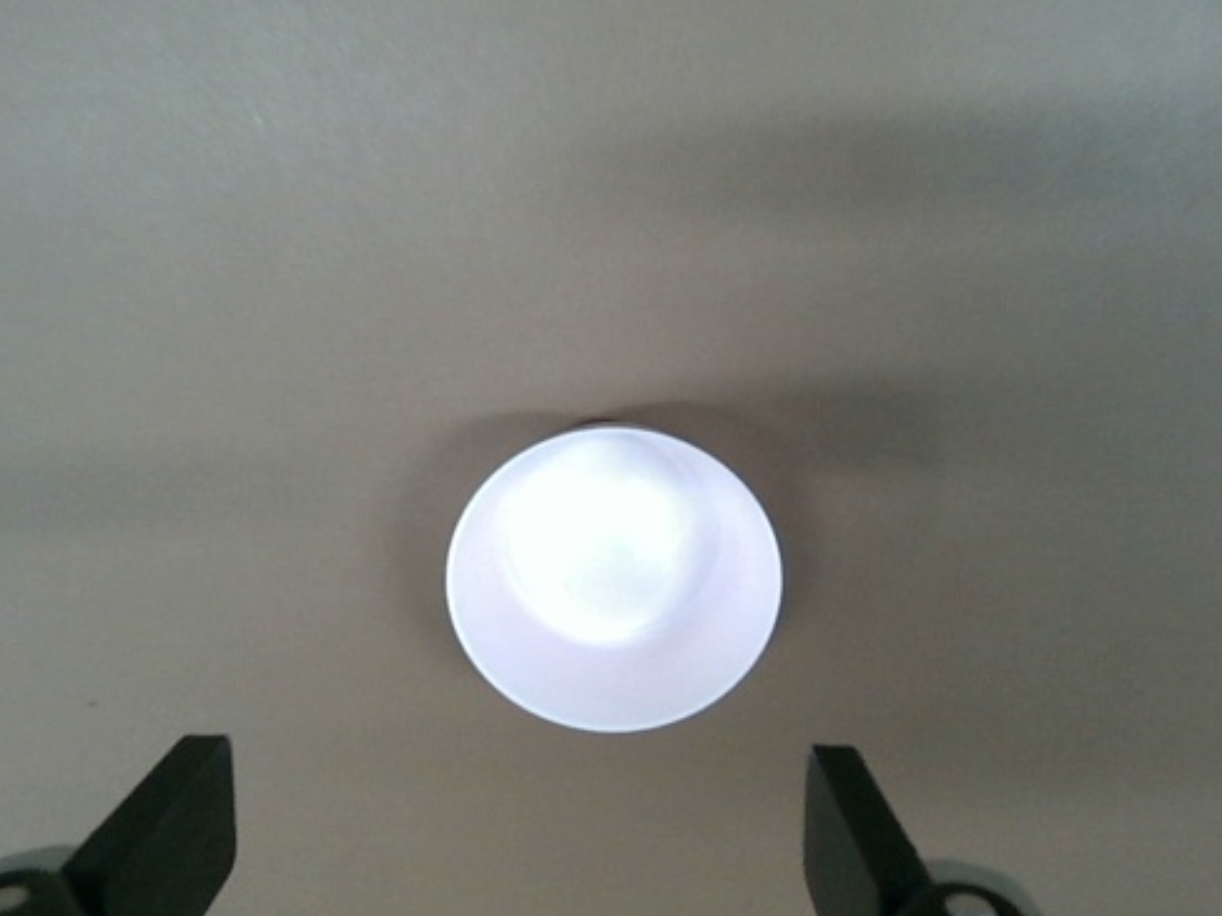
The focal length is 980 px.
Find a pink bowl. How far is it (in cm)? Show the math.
Location: (616, 578)
Edge pixels: (465, 505), (761, 653)
Size in pixels = sqrt((761 - 465)^2 + (653 - 505)^2) = 331 px
Real size: about 12.0 cm
Distance = focal length * real size / size in pixels = 980 * 12.0 / 331 = 35.5 cm
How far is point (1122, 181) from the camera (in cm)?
34.2
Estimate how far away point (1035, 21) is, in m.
0.327
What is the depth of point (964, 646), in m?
0.394
